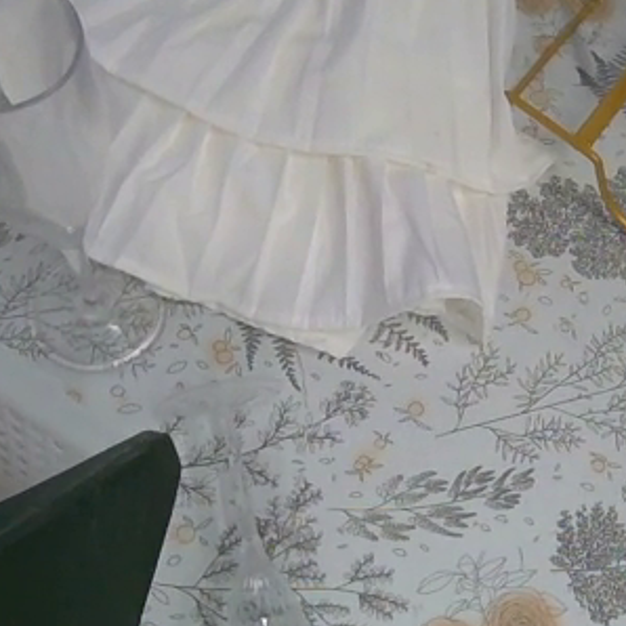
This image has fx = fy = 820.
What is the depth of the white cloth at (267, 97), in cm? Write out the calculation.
Real size ≈ 21.3 cm
Edge pixels: (123, 104), (502, 88)
Size in the image = √((502 - 123)² + (104 - 88)²) = 379 px
Depth = focal length · real size / size in the image = 820 · 21.3 / 379 = 46.1 cm
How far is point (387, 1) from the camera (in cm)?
46.1
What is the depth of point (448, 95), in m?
0.47
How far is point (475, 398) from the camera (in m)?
0.46
